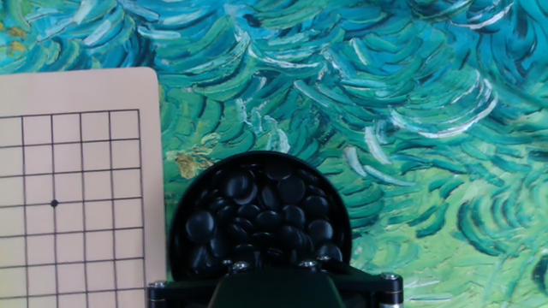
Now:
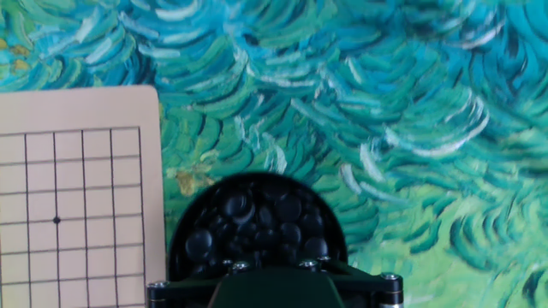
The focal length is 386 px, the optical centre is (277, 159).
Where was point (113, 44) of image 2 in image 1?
[112, 25]
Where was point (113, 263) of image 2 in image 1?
[112, 246]
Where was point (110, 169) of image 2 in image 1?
[109, 152]
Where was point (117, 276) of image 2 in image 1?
[116, 260]
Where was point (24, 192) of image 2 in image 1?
[21, 175]
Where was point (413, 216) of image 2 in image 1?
[419, 199]
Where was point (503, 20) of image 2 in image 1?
[511, 1]
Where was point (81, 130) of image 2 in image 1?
[80, 113]
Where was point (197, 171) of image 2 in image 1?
[197, 154]
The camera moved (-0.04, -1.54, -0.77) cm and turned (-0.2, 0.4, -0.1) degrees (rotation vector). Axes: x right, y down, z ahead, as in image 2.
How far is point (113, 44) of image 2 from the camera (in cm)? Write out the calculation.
Match in image 1: (112, 25)
Lens distortion: small
Corrected for the turn = (112, 25) rotated by (0.2, -0.4, 0.1) degrees = (109, 23)
Parallax in y = 23 - 44 = -21 px
Pixels from centre = 23 - 159 = -136 px
Depth = (focal length · move down - pixels from centre · move ahead) / parallax = (386 · (-1.54) - (-136) · (-0.77)) / (-21) = (-594.44 - 104.72) / (-21) = -699.16 / (-21) = 33.3 cm
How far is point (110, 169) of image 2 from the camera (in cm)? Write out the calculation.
Match in image 1: (109, 152)
Lens distortion: small
Corrected for the turn = (109, 152) rotated by (0.2, -0.4, 0.1) degrees = (106, 150)
Parallax in y = 150 - 169 = -19 px
Pixels from centre = 150 - 159 = -9 px
Depth = (focal length · move down - pixels from centre · move ahead) / parallax = (386 · (-1.54) - (-9) · (-0.77)) / (-19) = (-594.44 - 6.93) / (-19) = -601.37 / (-19) = 31.7 cm
